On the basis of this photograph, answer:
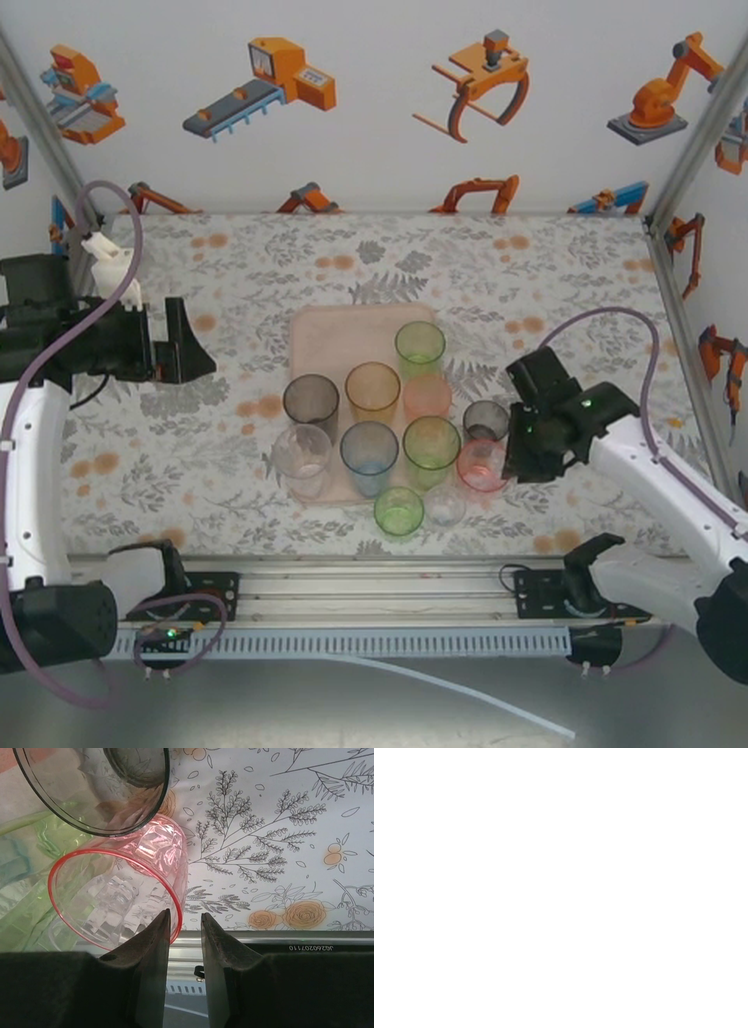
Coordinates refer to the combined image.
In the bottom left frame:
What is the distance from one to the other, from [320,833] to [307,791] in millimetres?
37

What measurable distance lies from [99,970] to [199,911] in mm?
212

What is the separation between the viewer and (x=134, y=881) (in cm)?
20.4

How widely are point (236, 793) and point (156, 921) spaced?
115 millimetres

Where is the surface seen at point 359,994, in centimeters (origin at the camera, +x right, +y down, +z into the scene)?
(2.4, 1.5, 3.2)

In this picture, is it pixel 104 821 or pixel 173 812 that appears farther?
pixel 173 812

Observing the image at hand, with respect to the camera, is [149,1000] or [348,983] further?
[149,1000]

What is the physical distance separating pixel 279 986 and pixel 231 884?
193mm

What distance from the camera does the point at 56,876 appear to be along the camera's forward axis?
0.126m

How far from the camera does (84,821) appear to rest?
0.413 ft

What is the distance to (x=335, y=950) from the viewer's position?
247mm

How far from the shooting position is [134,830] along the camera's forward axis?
0.386 ft

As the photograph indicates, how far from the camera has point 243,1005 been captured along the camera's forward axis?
5.1 cm

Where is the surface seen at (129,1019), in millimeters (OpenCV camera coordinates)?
(-16, 35, 61)

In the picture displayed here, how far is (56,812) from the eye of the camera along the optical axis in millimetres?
118

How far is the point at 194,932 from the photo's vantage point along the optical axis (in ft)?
0.897
